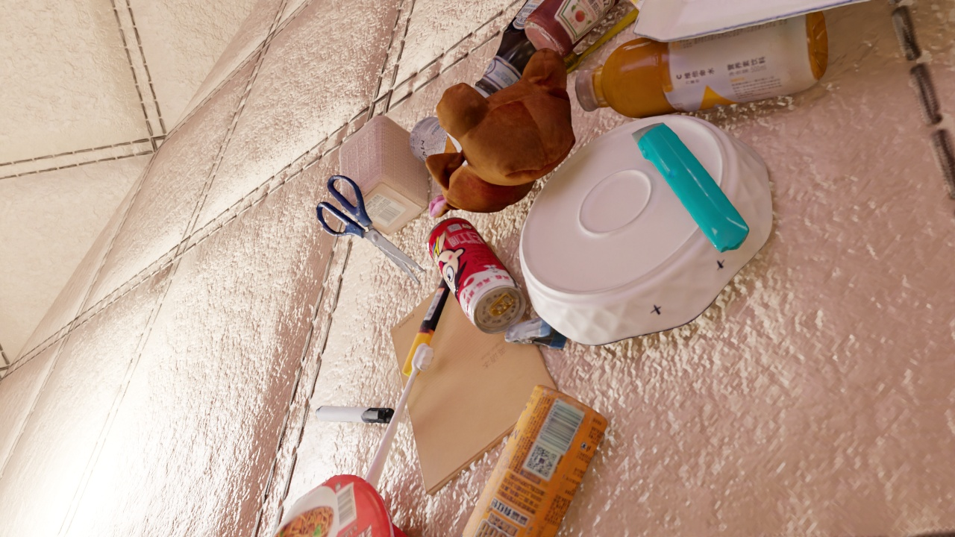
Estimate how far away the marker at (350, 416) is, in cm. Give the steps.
Opposite edges: (315, 413), (392, 416)
Real size parallel to the image plane ~ 8.1 cm
Apparent size = sqrt((392 - 315)**2 + (416 - 413)**2) = 77 px
Focal length ~ 680 px
Depth = focal length * real size / apparent size = 680 * 8.1 / 77 = 71.5 cm
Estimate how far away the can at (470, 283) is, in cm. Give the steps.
Opposite edges: (437, 223), (509, 326)
Real size parallel to the image plane ~ 11.7 cm
Apparent size = sqrt((509 - 437)**2 + (326 - 223)**2) = 126 px
Depth = focal length * real size / apparent size = 680 * 11.7 / 126 = 63.1 cm
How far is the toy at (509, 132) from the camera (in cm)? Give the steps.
Opposite edges: (555, 51), (431, 217)
Real size parallel to the image plane ~ 18.9 cm
Apparent size = sqrt((555 - 431)**2 + (217 - 51)**2) = 207 px
Depth = focal length * real size / apparent size = 680 * 18.9 / 207 = 62.1 cm
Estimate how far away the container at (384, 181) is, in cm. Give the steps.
Opposite edges: (361, 127), (416, 217)
Real size parallel to the image plane ~ 13.1 cm
Apparent size = sqrt((416 - 361)**2 + (217 - 127)**2) = 105 px
Depth = focal length * real size / apparent size = 680 * 13.1 / 105 = 84.8 cm
